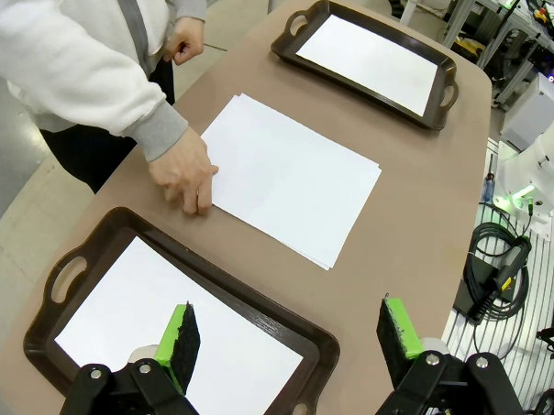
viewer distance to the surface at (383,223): 52.2 cm
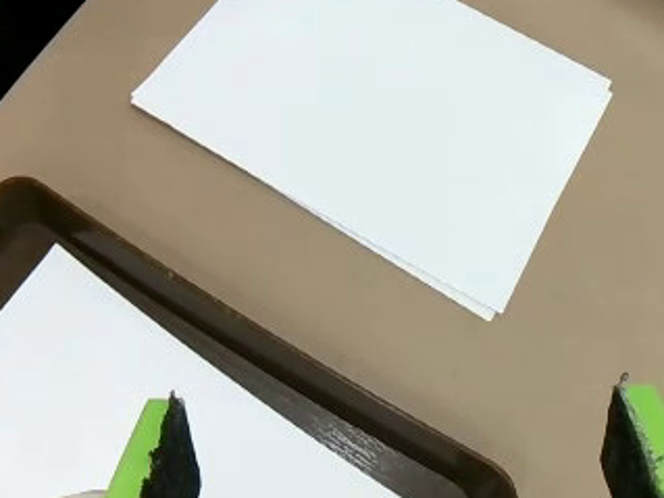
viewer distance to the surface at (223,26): 54.4 cm
